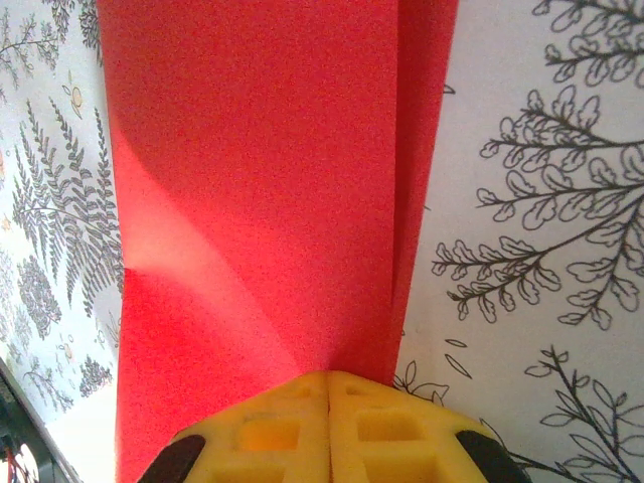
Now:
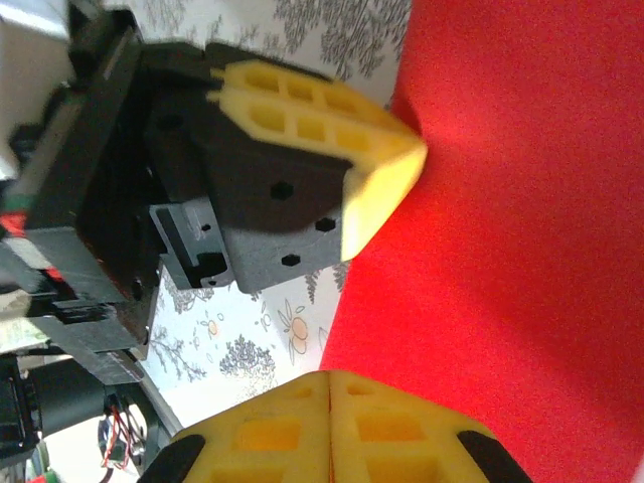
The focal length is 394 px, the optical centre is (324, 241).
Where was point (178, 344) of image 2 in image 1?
[48, 373]
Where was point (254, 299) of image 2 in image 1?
[88, 315]
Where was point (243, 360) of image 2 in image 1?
[94, 383]
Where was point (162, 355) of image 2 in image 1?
[40, 387]
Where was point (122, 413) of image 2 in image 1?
[17, 454]
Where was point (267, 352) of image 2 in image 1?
[108, 371]
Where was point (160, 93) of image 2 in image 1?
out of view
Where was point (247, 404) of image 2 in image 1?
on the gripper
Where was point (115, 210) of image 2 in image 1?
out of view
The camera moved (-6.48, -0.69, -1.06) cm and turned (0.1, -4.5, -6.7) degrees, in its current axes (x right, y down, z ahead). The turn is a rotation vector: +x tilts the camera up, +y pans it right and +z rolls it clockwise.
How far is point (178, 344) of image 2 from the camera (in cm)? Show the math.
In image 1: (48, 373)
Lens distortion: small
Corrected for the turn = (48, 373) rotated by (-0.1, 4.5, 6.7) degrees = (79, 337)
Disparity in x = 79 − 178 = -99 px
Pixels from centre = 79 − 324 = -245 px
Depth = (focal length × move right − pixels from centre × move ahead) ÷ disparity = (394 × (-6.48) − (-245) × (-1.06)) ÷ (-99) = (-2553.12 − 259.7) ÷ (-99) = -2812.82 ÷ (-99) = 28.4 cm
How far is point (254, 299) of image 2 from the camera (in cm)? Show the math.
In image 1: (88, 315)
Lens distortion: small
Corrected for the turn = (88, 315) rotated by (-0.1, 4.5, 6.7) degrees = (122, 287)
Disparity in x = 122 − 254 = -132 px
Pixels from centre = 122 − 324 = -202 px
Depth = (focal length × move right − pixels from centre × move ahead) ÷ disparity = (394 × (-6.48) − (-202) × (-1.06)) ÷ (-132) = (-2553.12 − 214.12) ÷ (-132) = -2767.24 ÷ (-132) = 21.0 cm
